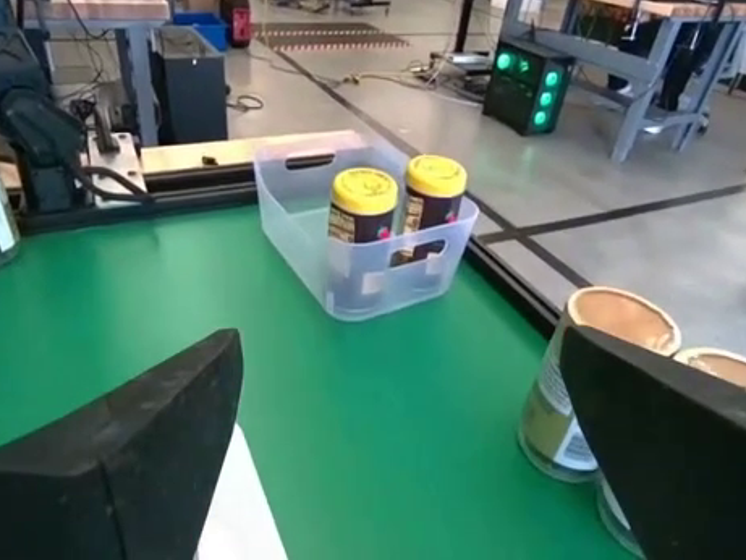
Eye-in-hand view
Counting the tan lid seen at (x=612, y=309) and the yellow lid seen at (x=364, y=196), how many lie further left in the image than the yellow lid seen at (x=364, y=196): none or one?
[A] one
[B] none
B

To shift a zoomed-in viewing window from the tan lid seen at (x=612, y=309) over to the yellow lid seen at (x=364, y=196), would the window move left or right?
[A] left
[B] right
A

